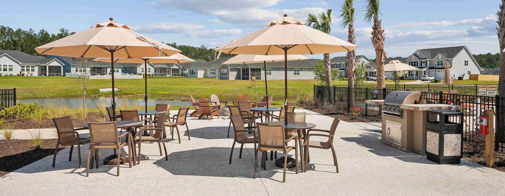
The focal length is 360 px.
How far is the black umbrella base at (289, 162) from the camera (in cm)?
651.0
